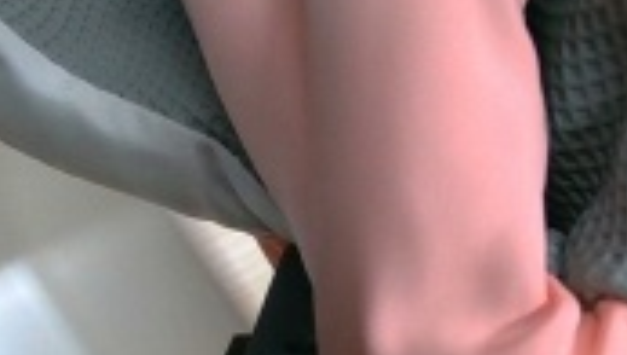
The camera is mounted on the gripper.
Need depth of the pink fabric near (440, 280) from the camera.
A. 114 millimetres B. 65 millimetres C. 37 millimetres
B
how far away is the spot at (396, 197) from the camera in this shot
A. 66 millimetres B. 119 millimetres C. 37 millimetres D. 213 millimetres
A
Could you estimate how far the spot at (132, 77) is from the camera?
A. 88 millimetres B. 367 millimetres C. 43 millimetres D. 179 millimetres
A
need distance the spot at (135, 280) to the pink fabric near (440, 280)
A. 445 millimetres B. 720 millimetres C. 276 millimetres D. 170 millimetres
C
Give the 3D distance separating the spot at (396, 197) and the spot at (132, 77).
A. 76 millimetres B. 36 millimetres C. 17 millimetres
B
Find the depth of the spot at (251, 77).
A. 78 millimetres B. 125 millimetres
A
